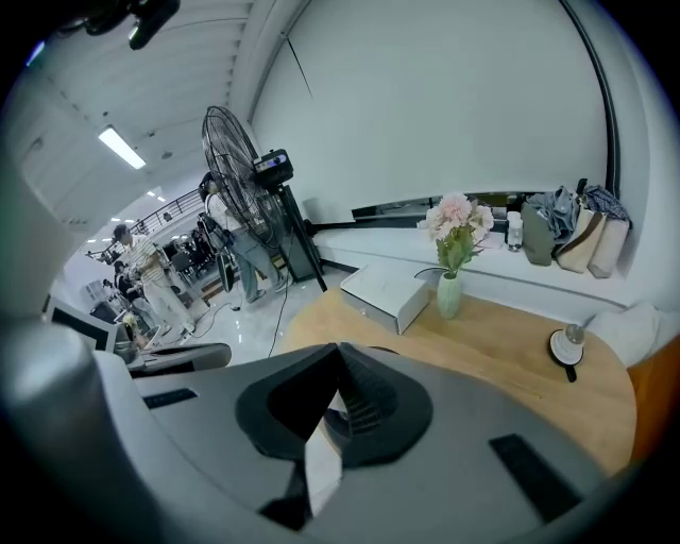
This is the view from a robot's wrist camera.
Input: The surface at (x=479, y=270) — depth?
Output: ~66 cm
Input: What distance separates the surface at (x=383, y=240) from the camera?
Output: ~123 cm
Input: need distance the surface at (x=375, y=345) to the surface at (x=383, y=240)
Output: ~98 cm
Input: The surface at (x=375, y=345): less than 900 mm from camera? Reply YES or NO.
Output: YES
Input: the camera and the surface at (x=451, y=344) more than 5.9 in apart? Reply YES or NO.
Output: YES
